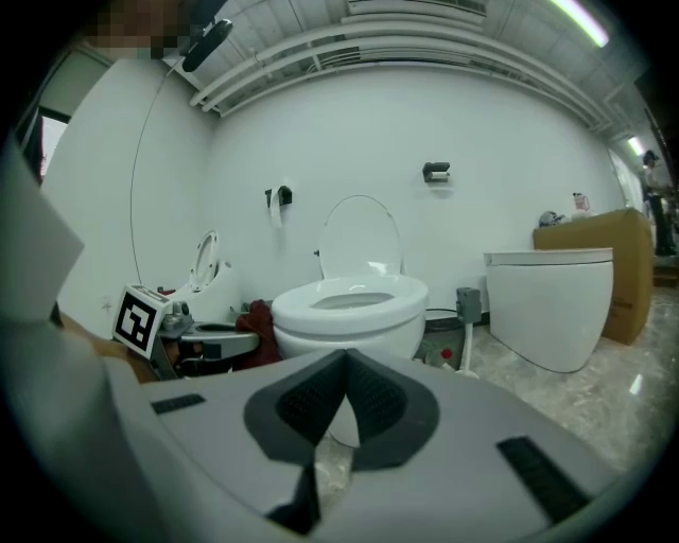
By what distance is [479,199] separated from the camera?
35.03 inches

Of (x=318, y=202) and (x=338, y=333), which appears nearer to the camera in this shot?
(x=338, y=333)

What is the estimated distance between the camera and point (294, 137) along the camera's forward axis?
1.12 m

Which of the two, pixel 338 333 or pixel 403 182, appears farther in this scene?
pixel 403 182

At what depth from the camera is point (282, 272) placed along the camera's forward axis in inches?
45.60

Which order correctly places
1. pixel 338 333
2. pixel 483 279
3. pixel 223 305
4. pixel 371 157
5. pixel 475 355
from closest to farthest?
pixel 338 333, pixel 475 355, pixel 223 305, pixel 483 279, pixel 371 157

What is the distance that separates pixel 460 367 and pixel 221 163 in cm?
243.0

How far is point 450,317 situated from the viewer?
0.94 metres

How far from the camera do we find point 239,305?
928mm

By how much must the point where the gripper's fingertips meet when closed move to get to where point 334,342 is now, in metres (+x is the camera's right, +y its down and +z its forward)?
(-0.004, 0.030, 0.068)

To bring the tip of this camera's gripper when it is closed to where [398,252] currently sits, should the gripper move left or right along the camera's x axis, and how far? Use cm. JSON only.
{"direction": "right", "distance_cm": 22.8}

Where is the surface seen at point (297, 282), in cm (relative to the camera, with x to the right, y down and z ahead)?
(-34.2, 9.3, 113.8)

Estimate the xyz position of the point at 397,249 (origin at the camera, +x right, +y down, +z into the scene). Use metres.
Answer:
(0.218, -0.084, 0.644)

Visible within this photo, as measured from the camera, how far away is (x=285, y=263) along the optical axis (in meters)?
1.15

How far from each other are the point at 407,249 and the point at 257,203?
4.053 feet

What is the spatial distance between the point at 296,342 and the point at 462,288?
47.3cm

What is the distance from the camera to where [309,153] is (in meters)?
1.10

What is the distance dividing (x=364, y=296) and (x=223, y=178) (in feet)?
5.96

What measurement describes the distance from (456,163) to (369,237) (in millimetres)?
978

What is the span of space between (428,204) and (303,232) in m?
0.88

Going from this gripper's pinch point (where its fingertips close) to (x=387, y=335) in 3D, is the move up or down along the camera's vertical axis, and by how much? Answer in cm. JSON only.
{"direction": "down", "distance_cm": 2.9}

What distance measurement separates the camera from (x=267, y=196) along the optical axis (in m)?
1.06

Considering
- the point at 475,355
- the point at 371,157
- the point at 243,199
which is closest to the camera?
the point at 475,355

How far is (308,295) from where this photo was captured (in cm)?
46.4

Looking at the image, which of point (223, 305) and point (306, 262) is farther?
point (306, 262)

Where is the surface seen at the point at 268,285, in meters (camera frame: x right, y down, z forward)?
(-0.592, 0.125, 1.184)

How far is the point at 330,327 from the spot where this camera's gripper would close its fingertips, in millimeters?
69
